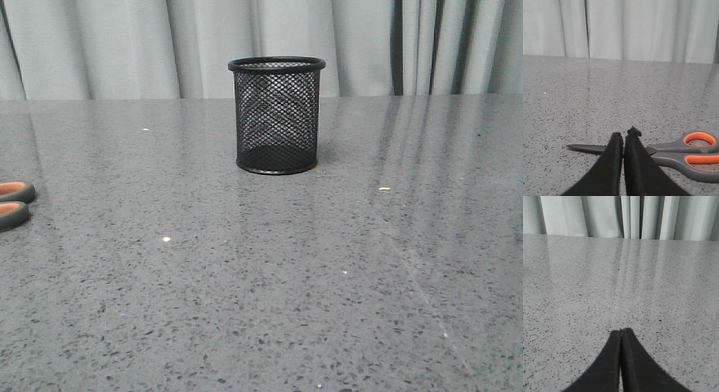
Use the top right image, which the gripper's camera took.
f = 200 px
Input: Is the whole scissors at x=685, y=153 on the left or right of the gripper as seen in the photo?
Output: right
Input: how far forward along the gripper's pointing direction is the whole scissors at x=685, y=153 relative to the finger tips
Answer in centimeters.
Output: 9.4 cm
